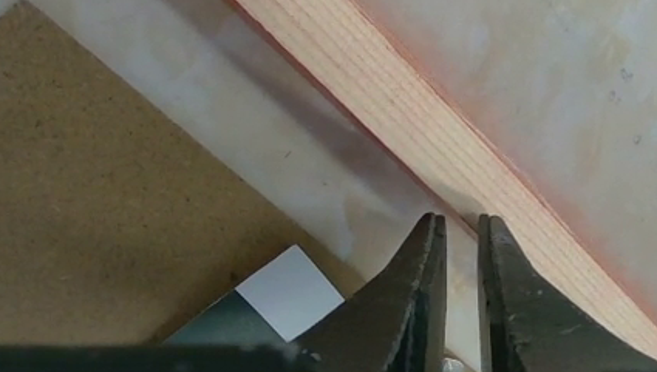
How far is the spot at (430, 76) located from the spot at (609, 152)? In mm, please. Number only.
58
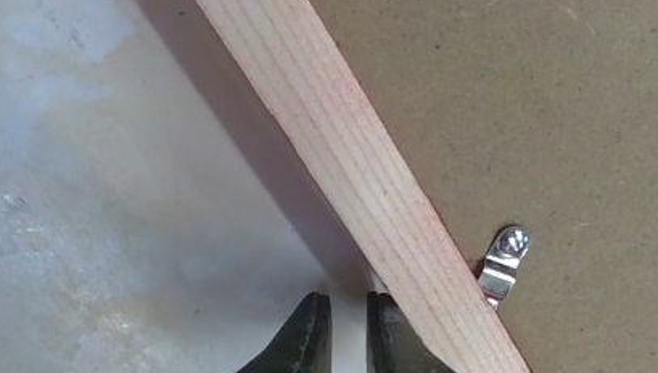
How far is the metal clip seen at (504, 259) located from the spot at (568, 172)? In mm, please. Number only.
23
